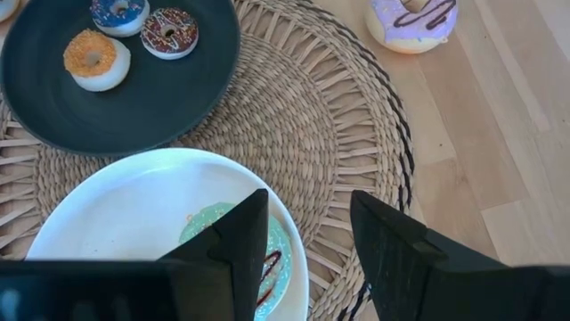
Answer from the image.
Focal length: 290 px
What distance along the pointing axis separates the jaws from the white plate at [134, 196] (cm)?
approximately 10.8 centimeters
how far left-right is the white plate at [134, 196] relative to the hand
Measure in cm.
13.0 centimeters to the left
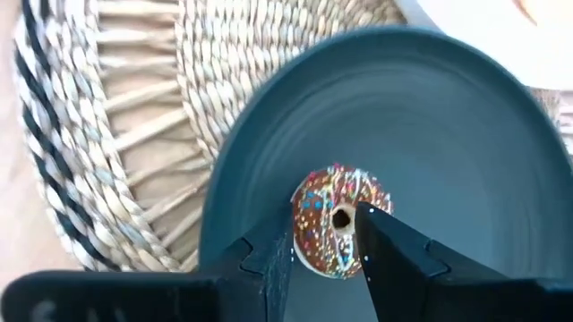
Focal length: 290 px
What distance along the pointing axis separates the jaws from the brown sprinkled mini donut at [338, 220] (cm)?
approximately 1.7 centimeters
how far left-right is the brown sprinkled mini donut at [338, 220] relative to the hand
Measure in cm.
1.2 centimeters to the right
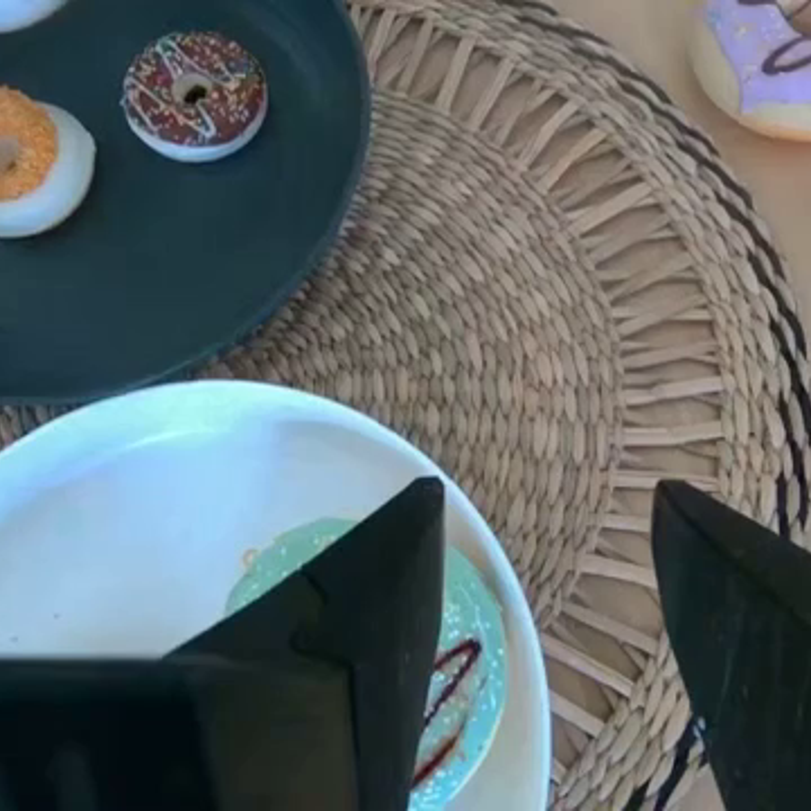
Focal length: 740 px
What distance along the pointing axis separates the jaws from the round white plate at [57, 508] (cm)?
approximately 10.6 centimeters
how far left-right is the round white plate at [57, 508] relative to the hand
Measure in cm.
14.5 centimeters to the left
